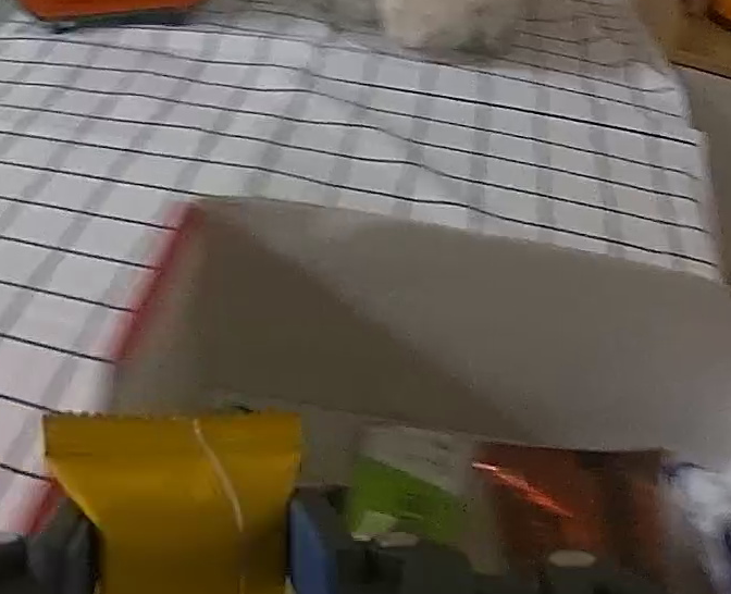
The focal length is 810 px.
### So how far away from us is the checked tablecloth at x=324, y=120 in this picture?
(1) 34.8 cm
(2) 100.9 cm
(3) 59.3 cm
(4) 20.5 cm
(3)

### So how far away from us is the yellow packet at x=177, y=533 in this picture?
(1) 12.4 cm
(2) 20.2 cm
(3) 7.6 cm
(1)

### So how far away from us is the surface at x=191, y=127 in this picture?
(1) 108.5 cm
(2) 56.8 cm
(2)

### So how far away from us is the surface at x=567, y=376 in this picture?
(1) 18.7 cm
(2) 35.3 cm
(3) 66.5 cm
(2)

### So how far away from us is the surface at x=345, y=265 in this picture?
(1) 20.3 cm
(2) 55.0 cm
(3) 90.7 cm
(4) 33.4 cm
(4)

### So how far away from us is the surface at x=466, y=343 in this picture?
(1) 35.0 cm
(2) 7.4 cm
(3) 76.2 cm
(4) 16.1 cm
(1)

